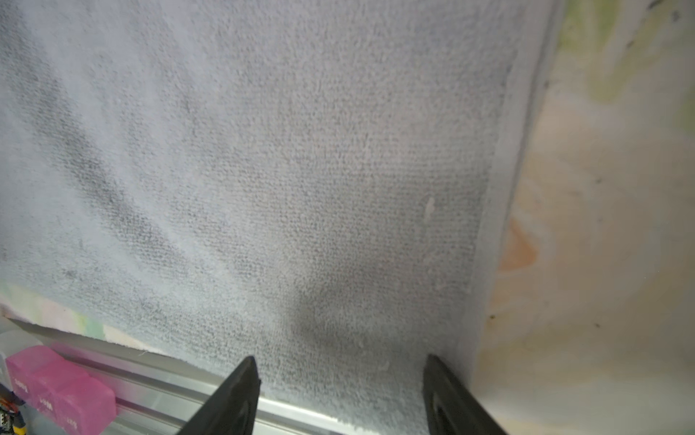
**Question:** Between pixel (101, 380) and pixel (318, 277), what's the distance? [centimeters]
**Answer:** Roughly 23.0cm in a straight line.

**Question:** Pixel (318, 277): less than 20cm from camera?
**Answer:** yep

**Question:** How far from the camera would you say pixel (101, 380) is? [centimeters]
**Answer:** Depth: 19.8cm.

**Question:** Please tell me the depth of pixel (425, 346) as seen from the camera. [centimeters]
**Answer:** Roughly 9.7cm.

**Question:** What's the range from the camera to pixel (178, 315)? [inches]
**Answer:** It's roughly 5.5in from the lens.

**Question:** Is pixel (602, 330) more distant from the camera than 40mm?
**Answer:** yep

